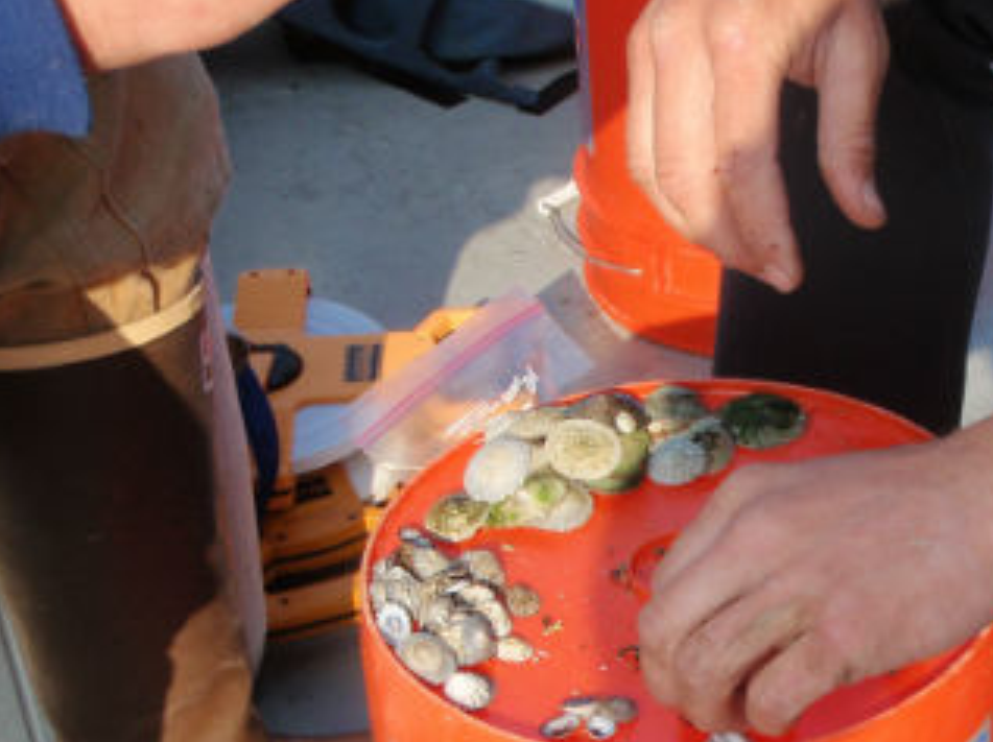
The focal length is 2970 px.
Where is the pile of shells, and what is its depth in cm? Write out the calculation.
Position in the image: (603, 455)
Edge pixels: (424, 518), (797, 402)
Span in the image = √((797 - 424)² + (518 - 402)²) = 391 px
Physical span ≈ 18.0 cm
Depth = focal length · physical span / span in the image = 2970 · 18.0 / 391 = 136.7 cm
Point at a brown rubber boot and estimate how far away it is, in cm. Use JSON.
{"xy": [145, 646], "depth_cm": 157.2}
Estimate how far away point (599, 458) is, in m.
1.363
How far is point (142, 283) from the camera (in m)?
1.490
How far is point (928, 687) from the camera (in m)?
1.264
